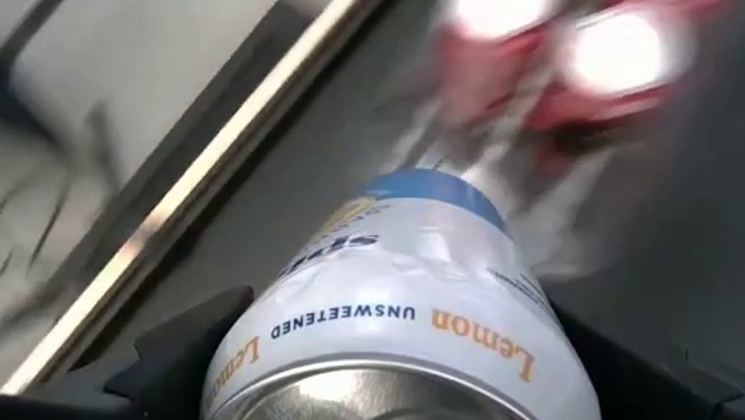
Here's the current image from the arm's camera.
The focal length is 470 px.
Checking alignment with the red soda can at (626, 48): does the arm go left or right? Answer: Going by the photo, right.
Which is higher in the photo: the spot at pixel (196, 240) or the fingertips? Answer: The spot at pixel (196, 240) is higher in the photo.
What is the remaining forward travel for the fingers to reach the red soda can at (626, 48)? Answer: 0.185 metres or so.
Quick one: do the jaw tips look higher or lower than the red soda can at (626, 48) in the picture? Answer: The jaw tips are lower in the picture.
